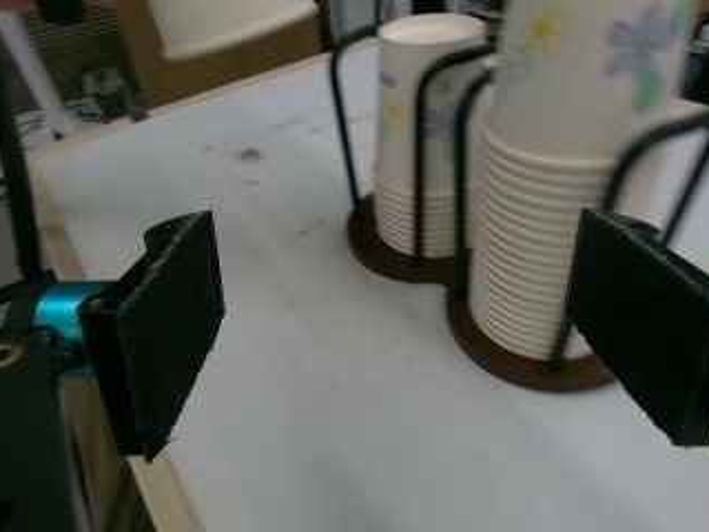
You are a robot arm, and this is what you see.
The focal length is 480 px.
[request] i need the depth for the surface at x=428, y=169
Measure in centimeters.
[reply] Roughly 25.9 centimeters.
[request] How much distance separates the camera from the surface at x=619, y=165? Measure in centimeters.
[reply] 15.9 centimeters.
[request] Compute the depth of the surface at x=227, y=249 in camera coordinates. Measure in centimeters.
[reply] The depth is 34.5 centimeters.
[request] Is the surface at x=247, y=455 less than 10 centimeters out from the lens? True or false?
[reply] False.
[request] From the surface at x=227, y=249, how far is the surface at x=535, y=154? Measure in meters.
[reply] Around 0.234 meters.
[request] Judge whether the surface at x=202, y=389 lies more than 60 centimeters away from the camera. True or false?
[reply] False.
